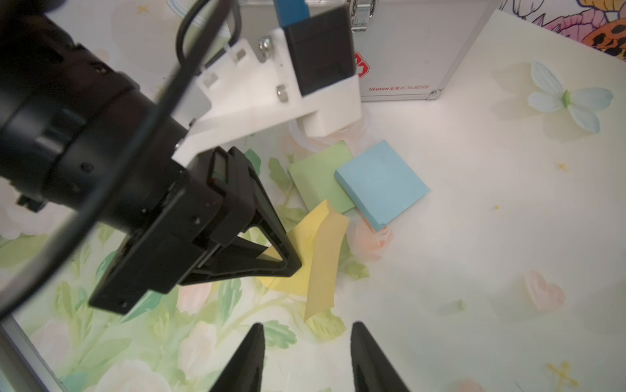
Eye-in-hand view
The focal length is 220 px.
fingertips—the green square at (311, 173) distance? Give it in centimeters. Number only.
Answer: 19.1
